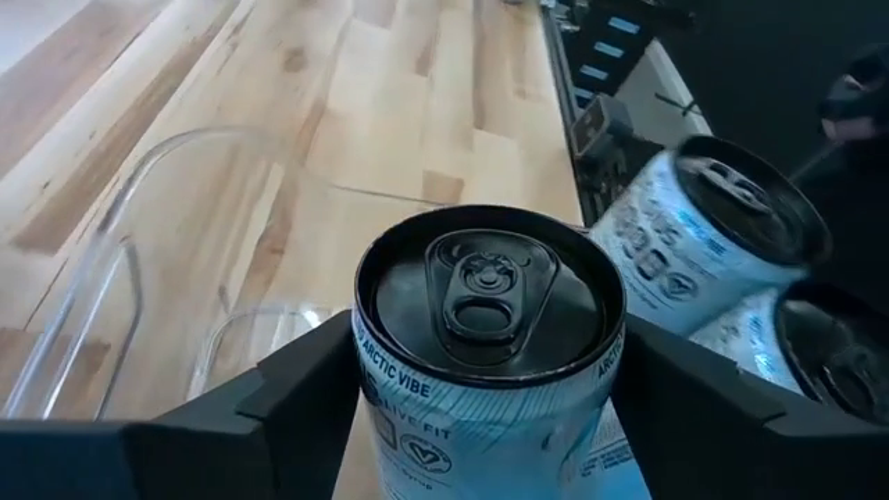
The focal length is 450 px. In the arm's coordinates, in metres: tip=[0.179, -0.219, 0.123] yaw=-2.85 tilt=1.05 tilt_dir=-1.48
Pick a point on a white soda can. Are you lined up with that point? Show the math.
White soda can: pixel (485, 300)
Where the gripper would land, going straight down: (489, 332)
Gap right in the picture: about -0.010 m
Gap up in the picture: about -0.004 m
Picture right, in the arm's axes = (cos(yaw), sin(yaw)) = (cos(-2.85), sin(-2.85)) = (-0.958, -0.287)
Picture up, in the arm's axes = (-sin(yaw), cos(yaw)) = (0.287, -0.958)
Move = gap right * picture right + gap up * picture up = -0.010 * (-0.958, -0.287) + (-0.004) * (0.287, -0.958) = (0.008, 0.007) m
Goal = tip + move = (0.179, -0.219) + (0.008, 0.007) = (0.187, -0.212) m
Length of the move = sqrt(0.008^2 + 0.007^2) = 0.011 m
Lined up (within 0.02 m)? 0.011 < 0.02, so yes
